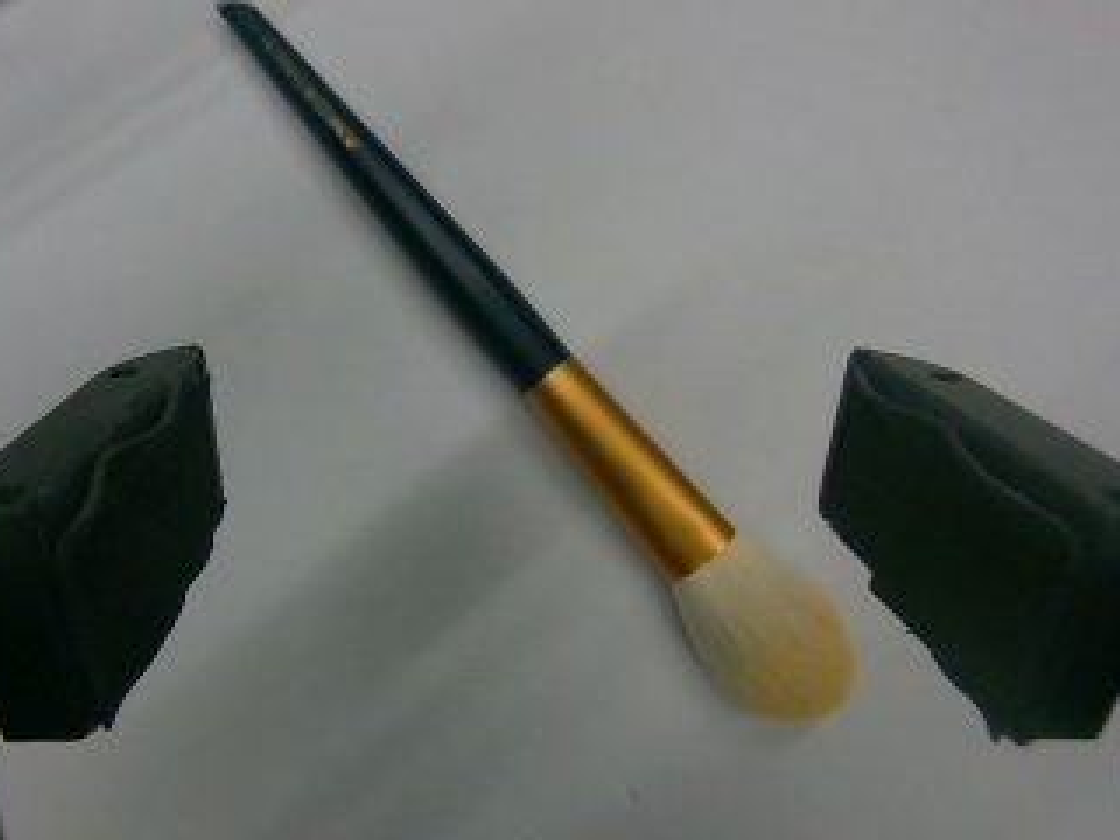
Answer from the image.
Looking at the picture, what's the actual width of the gold ferrule? Approx. 1.5 centimetres
i need the depth for the brush handle @ (502, 320) Approx. 15.6 centimetres
How long do you think the gold ferrule is? Approx. 4.8 centimetres
